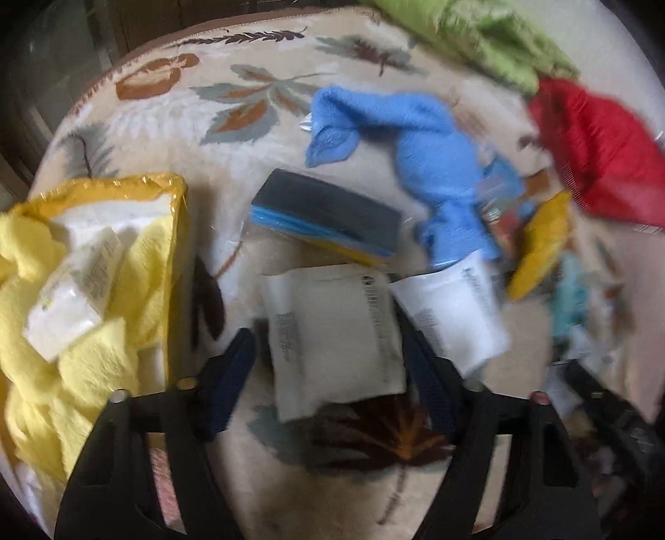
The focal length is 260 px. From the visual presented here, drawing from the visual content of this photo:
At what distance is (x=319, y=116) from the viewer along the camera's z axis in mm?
135

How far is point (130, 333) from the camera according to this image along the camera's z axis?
90 mm

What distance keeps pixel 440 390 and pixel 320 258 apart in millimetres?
94

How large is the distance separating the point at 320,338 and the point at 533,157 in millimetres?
331

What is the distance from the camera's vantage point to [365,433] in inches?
4.52

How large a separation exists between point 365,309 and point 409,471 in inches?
3.94

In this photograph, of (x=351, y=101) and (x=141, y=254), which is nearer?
(x=141, y=254)

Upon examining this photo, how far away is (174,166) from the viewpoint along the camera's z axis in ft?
0.475

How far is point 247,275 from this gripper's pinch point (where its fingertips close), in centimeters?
5.5

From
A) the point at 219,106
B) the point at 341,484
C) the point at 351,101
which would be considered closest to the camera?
the point at 341,484

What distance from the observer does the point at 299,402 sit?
0.381ft

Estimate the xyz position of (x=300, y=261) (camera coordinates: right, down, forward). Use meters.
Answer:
(-0.016, -0.006, 0.142)

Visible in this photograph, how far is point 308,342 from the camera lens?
0.128 m

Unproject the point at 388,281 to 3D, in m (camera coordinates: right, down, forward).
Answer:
(0.034, 0.005, 0.143)

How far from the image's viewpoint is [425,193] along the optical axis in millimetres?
144

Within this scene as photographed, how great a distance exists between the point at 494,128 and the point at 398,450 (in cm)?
33.3

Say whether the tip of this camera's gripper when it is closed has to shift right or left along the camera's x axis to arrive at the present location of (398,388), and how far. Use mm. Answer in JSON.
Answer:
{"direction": "right", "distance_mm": 36}

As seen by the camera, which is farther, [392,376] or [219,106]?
[219,106]

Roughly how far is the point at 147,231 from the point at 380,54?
13.78 inches

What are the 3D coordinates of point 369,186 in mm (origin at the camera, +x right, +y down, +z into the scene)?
(27, -58, 165)

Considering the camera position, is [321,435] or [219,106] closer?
[321,435]

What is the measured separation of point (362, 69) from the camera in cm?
22.5

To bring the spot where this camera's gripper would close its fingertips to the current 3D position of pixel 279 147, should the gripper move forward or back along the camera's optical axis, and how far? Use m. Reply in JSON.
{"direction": "forward", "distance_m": 0.033}

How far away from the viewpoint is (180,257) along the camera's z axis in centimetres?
10.2

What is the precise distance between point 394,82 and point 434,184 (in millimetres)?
185

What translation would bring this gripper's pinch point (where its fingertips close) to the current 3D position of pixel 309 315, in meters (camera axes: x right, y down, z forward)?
(-0.010, -0.012, 0.002)

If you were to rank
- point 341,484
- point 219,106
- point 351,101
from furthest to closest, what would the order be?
1. point 219,106
2. point 351,101
3. point 341,484
